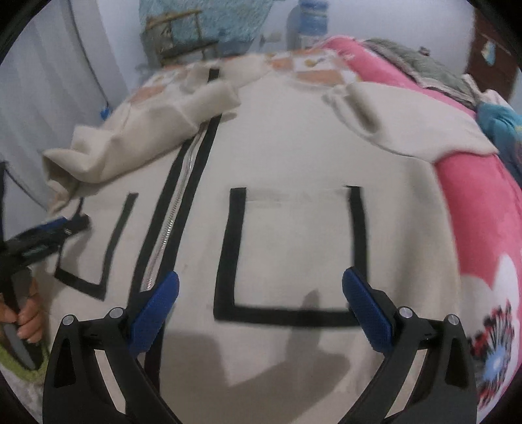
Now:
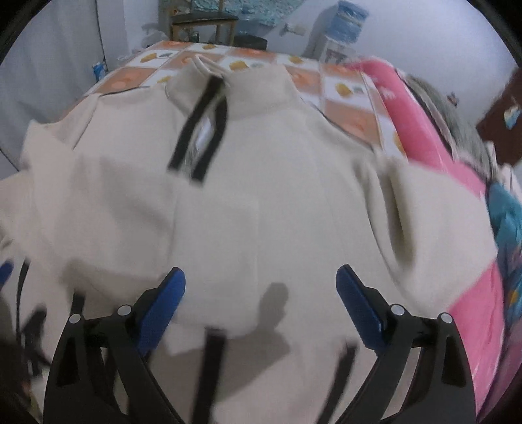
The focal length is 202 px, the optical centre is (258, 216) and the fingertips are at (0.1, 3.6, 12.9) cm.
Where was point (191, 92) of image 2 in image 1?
[199, 83]
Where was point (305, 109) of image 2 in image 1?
[278, 75]
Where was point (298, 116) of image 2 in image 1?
[273, 80]
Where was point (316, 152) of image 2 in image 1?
[290, 95]
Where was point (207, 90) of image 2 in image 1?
[209, 79]
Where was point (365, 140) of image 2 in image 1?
[330, 84]
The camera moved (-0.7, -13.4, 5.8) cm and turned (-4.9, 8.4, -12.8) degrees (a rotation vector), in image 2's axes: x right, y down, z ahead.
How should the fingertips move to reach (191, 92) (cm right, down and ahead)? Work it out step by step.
Match in image 1: (199, 83)
Lens distortion: too large to triangulate
Depth by eye ≈ 18.8 cm
Right of the camera ≈ -7.6 cm
Down from the camera ≈ -14.0 cm
Offset = (right, down, depth) − fingertips = (-7.6, -14.0, 18.8) − (0.1, 3.6, 12.9) = (-7.7, -17.6, 5.9) cm
Between the fingers? no
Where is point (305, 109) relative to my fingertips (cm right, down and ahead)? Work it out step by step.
Match in image 1: (278, 75)
Lens distortion: too large to triangulate
Depth by eye ≈ 22.5 cm
Right of the camera ≈ 6.0 cm
Down from the camera ≈ -13.6 cm
Offset = (right, down, depth) − fingertips = (6.0, -13.6, 22.5) − (0.1, 3.6, 12.9) = (5.9, -17.2, 9.6) cm
Between the fingers? no
